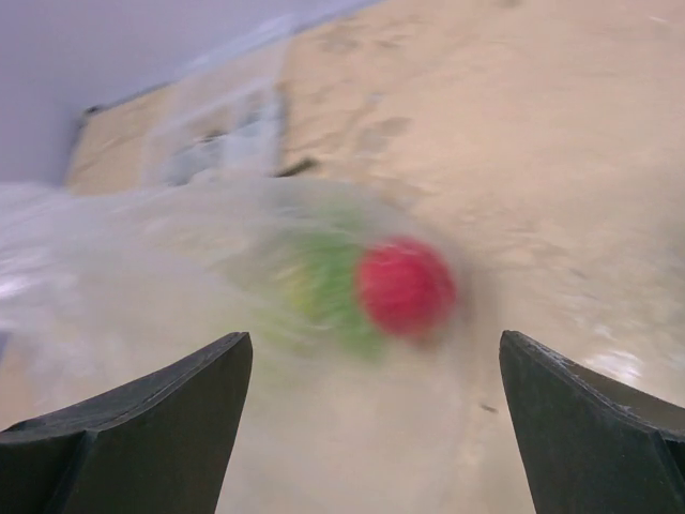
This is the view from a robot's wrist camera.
depth at the point at (408, 38) (meters) = 0.489
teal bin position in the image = no teal bin visible
red fruit visible = yes
